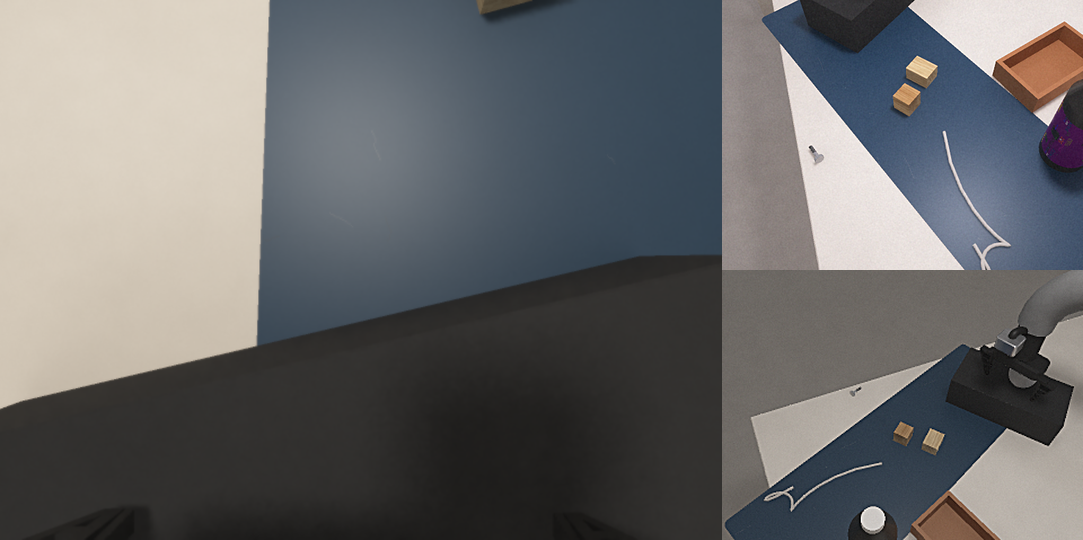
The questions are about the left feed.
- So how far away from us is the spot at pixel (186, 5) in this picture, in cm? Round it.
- Roughly 22 cm.
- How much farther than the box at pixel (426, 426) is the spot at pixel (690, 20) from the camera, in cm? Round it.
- Roughly 6 cm.
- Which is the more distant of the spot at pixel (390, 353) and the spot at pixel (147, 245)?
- The spot at pixel (147, 245).
